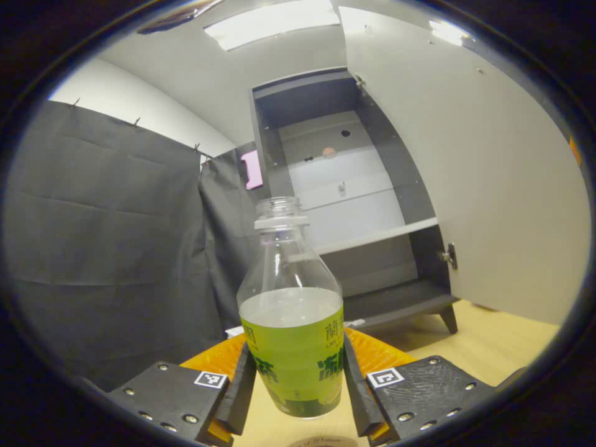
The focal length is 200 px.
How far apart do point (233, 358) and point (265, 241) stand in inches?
3.52

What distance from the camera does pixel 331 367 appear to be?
8.9cm

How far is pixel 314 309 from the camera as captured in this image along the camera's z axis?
9.1 cm

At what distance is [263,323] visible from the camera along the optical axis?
8.8cm

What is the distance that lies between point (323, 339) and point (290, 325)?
0.070ft

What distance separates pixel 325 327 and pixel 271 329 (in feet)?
0.091

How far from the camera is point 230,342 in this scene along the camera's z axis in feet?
0.364

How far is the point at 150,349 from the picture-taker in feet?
1.459

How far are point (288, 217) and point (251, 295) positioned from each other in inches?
2.08

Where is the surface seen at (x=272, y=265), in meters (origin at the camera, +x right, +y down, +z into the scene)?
(-0.014, 0.025, 0.103)

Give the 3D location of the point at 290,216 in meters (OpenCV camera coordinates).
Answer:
(-0.004, -0.004, 0.111)

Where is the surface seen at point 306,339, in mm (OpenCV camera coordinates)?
(5, 66, 85)

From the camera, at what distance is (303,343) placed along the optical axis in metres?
0.084

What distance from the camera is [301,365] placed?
0.084 metres

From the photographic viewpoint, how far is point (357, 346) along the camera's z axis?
10.1 cm

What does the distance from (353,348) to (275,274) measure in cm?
7.5

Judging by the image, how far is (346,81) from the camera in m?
0.352
